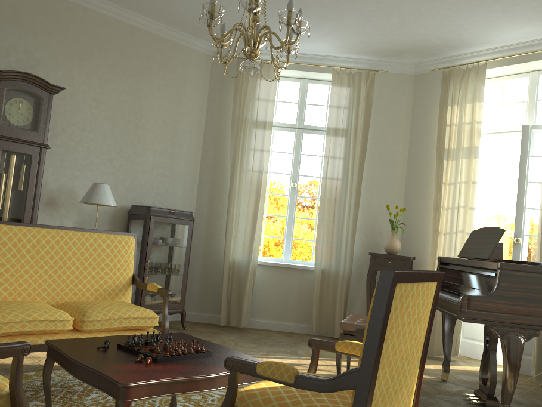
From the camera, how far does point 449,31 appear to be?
5.77m

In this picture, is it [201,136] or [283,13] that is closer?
[283,13]

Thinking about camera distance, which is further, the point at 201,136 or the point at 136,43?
the point at 201,136

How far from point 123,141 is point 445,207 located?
3857 millimetres

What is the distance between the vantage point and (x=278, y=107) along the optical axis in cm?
730

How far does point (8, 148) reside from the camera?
489 cm

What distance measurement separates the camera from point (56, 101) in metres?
5.68

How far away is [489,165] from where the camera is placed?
20.9 feet

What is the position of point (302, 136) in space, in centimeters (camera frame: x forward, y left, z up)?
(724, -43, 91)

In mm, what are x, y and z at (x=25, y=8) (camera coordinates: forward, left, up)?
(5447, 2512, 1991)

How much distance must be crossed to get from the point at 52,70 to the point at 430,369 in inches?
198

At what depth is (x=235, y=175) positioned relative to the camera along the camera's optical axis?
6746mm

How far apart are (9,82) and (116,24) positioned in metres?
1.68

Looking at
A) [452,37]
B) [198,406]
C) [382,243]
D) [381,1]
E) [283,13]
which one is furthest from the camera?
[382,243]

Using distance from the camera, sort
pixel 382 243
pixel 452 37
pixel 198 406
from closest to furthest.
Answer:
1. pixel 198 406
2. pixel 452 37
3. pixel 382 243

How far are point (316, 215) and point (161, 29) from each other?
10.1 feet

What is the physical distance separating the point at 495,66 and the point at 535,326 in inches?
143

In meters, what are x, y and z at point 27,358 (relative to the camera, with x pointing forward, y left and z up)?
(4.23, 1.95, -1.24)

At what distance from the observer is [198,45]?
6.83 m

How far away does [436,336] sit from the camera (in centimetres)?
605

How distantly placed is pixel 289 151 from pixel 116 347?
4.79 meters

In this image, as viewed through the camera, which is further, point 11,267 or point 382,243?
point 382,243

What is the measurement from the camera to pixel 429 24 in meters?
5.66
